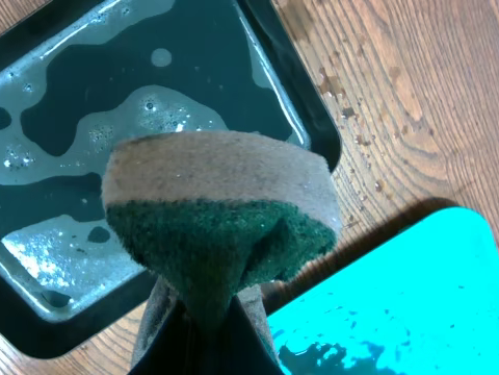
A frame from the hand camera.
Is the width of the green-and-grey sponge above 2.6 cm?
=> Yep.
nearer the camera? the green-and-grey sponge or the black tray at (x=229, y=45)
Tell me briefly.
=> Going with the green-and-grey sponge.
